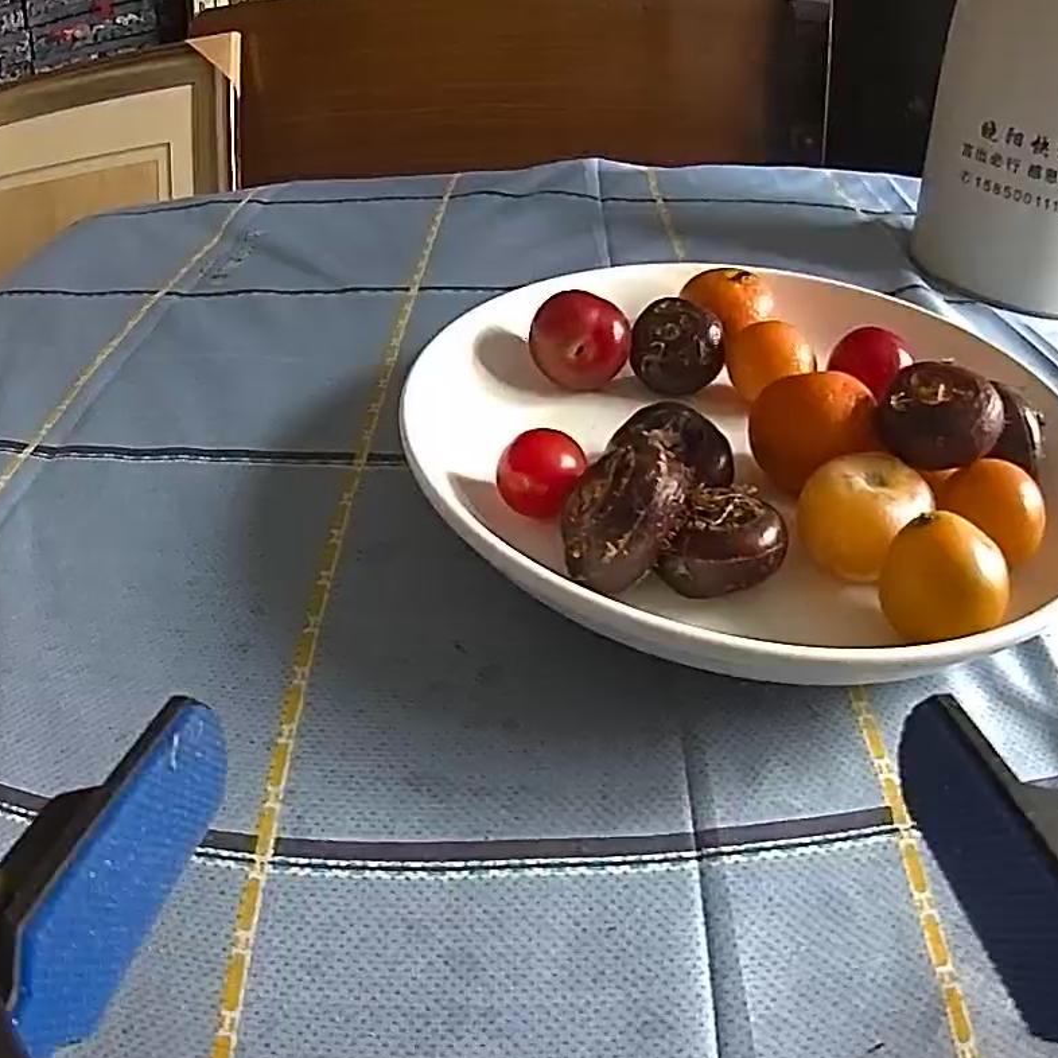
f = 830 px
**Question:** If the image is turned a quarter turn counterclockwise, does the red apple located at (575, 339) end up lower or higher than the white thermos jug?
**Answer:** lower

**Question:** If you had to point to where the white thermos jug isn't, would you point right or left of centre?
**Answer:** left

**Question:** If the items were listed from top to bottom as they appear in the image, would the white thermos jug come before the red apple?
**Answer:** yes

